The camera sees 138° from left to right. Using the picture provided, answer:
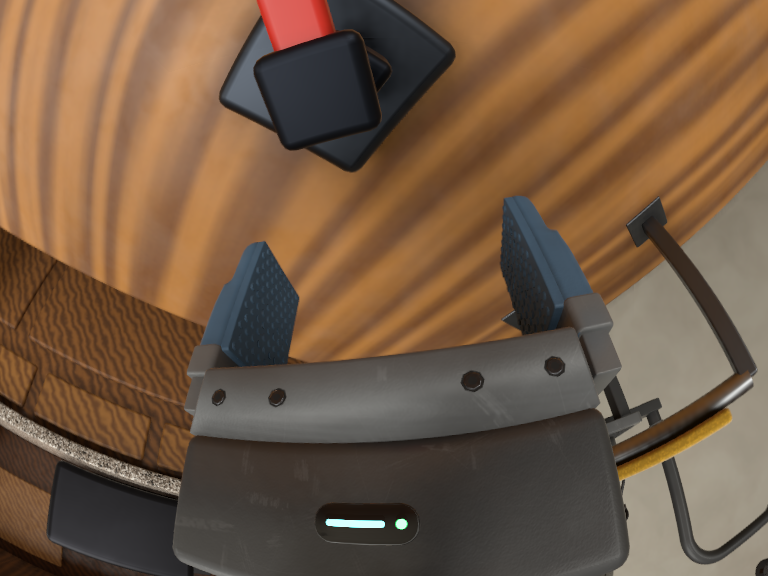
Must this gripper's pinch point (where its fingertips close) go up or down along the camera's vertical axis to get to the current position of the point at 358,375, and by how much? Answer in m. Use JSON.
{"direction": "down", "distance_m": 0.034}

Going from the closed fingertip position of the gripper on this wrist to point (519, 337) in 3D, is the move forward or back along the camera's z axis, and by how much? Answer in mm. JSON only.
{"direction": "back", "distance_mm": 66}

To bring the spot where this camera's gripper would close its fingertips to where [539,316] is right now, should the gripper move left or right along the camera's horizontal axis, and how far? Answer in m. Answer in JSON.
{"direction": "right", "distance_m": 0.045}

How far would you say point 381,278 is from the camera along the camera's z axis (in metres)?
0.276

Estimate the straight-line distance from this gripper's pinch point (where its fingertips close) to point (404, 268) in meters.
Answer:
0.139

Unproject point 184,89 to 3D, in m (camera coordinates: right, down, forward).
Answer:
(-0.121, -0.121, 0.140)

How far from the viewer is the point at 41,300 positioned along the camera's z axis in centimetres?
73.0

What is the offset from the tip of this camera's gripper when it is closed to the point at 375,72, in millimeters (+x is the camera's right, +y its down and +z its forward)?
(-5, -64, -33)

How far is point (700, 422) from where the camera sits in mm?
141

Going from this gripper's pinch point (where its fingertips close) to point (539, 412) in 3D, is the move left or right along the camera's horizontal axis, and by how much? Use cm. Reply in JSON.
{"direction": "right", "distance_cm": 2.8}

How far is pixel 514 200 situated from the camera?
4.19 inches

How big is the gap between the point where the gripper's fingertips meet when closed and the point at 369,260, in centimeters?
13.0

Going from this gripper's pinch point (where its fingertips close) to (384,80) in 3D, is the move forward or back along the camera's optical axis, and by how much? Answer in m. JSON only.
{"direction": "back", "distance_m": 0.029}

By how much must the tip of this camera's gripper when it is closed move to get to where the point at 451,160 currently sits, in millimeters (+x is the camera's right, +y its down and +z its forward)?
(43, -70, 66)

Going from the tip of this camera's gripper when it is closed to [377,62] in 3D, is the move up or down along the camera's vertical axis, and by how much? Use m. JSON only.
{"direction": "up", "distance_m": 0.067}

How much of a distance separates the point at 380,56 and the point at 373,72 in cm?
1.5

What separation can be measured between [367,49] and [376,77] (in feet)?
0.043

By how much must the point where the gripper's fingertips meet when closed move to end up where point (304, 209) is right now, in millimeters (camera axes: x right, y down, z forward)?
(-58, -41, 88)

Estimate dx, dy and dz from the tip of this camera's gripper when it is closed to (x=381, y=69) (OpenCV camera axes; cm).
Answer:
(-0.3, -6.5, -3.4)
